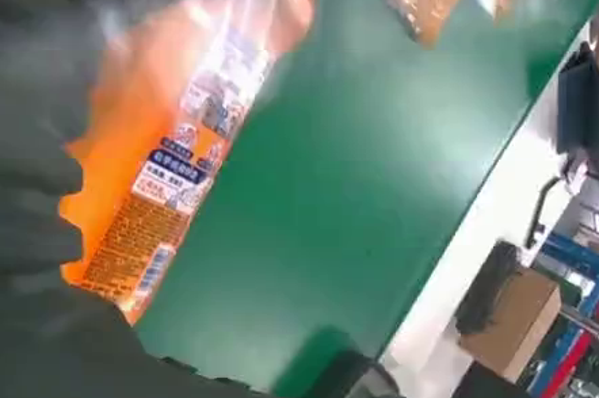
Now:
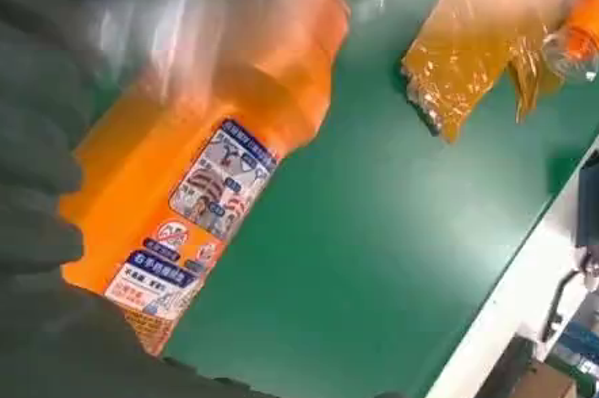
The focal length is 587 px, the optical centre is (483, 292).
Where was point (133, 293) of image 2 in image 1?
[156, 187]
